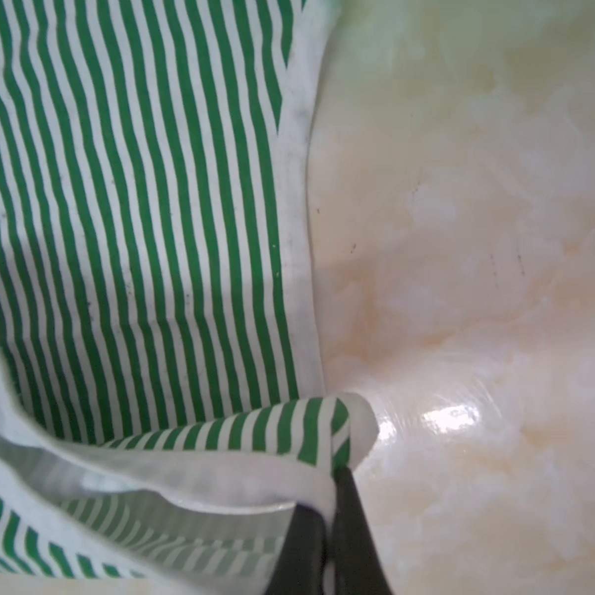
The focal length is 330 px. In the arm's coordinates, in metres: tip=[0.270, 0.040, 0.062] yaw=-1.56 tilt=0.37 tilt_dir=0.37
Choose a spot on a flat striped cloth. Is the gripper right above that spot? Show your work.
Flat striped cloth: pixel (85, 206)
Going straight down, the gripper lands at: (338, 401)
Offset right in the picture ≈ -0.111 m
Offset up in the picture ≈ 0.080 m
Picture right, in the arm's axes = (cos(yaw), sin(yaw)) = (cos(-1.56), sin(-1.56)) = (0.011, -1.000)
Picture up, in the arm's axes = (-sin(yaw), cos(yaw)) = (1.000, 0.011)
Move = offset right × picture right + offset up × picture up = -0.111 × (0.011, -1.000) + 0.080 × (1.000, 0.011) = (0.079, 0.112) m
Target = tip + move = (0.270, 0.040) + (0.079, 0.112) = (0.349, 0.152) m
Distance to move = √(0.079² + 0.112²) = 0.137 m
Lined up (within 0.02 m)? 0.137 ≥ 0.02, so no
